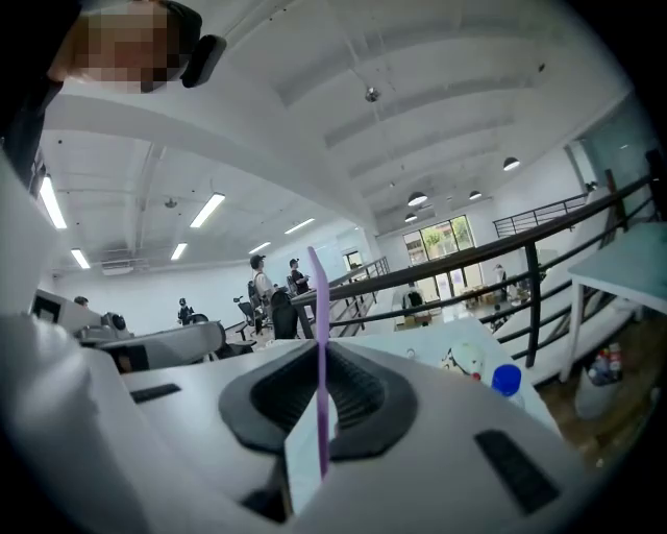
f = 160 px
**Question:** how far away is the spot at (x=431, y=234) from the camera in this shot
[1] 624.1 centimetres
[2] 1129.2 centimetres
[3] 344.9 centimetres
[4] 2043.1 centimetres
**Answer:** 1

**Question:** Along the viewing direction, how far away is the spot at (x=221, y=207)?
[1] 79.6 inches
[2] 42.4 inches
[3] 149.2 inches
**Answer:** 3

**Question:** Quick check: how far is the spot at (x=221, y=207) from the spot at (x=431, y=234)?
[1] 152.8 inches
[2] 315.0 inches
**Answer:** 2

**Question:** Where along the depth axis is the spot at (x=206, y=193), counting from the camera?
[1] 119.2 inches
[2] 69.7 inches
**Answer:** 1

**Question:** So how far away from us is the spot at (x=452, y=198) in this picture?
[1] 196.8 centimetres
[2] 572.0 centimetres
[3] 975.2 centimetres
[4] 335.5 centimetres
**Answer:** 2

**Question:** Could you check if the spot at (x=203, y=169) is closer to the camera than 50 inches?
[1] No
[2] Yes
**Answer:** 1

